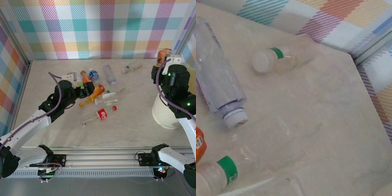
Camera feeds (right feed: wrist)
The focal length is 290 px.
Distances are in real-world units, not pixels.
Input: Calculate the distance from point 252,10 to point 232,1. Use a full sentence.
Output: The straight-line distance between point 252,10 and point 232,1 is 5.2 centimetres.
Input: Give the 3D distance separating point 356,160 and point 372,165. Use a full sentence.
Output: Going straight from point 356,160 to point 372,165 covers 5.1 centimetres.
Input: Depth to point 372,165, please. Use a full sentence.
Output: In camera coordinates, point 372,165 has a depth of 63.2 centimetres.
